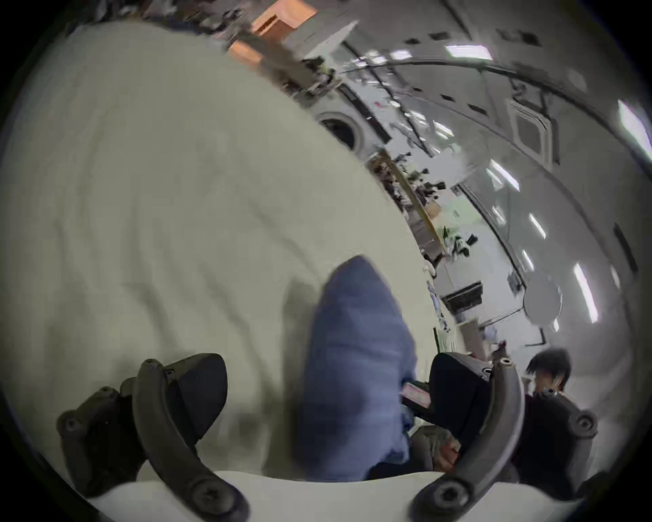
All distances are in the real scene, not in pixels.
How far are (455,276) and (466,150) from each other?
173.03 inches

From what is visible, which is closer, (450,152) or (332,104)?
(332,104)

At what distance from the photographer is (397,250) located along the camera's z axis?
591 mm

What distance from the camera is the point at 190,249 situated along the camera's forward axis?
111mm

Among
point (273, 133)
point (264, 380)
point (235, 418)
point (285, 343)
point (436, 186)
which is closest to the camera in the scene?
point (235, 418)

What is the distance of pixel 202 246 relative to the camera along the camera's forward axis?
0.389 ft

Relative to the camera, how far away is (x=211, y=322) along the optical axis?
0.337 feet

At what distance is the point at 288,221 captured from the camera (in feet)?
0.699

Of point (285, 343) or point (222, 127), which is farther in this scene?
point (222, 127)

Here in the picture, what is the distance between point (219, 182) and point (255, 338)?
14.3 centimetres

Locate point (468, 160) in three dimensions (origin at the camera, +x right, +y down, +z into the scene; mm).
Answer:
(4976, -3532, 4992)

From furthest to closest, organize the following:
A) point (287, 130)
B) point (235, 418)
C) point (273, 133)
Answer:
point (287, 130), point (273, 133), point (235, 418)

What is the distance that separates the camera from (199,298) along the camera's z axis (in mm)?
103

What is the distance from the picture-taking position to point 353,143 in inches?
50.98

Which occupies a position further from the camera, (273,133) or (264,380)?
(273,133)

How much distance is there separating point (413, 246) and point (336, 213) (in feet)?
2.446

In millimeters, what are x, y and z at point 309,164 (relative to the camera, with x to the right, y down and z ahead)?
(-34, -192, 354)

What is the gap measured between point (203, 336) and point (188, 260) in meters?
0.050

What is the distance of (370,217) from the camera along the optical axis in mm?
509

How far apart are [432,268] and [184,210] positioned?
452.6 cm

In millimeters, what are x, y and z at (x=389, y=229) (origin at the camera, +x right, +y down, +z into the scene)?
(215, -111, 634)

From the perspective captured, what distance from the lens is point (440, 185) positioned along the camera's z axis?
3.854 meters

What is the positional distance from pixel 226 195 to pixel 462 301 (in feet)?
23.677
